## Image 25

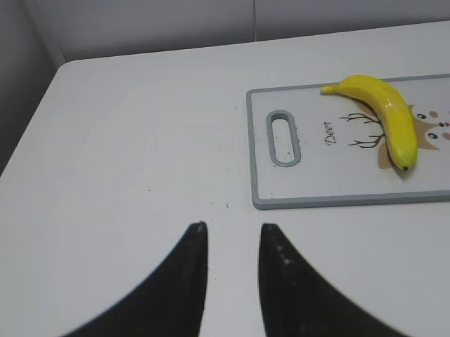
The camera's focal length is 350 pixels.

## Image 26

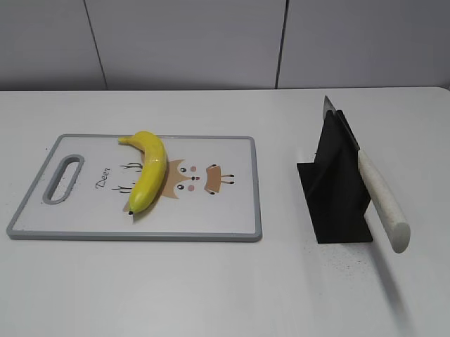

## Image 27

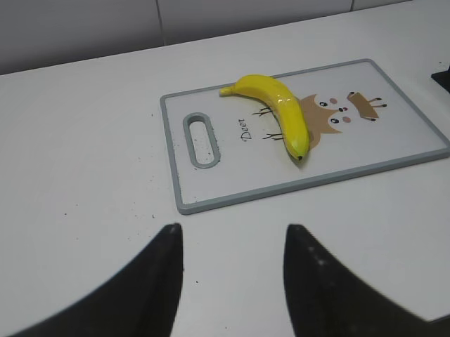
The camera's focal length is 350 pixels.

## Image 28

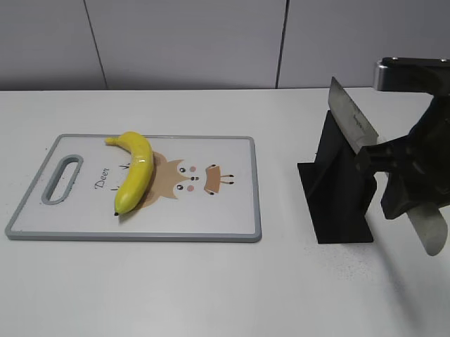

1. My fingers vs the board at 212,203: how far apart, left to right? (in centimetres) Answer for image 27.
2.0 to the left
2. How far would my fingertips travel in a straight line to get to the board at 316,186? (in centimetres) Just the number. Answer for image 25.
31.0
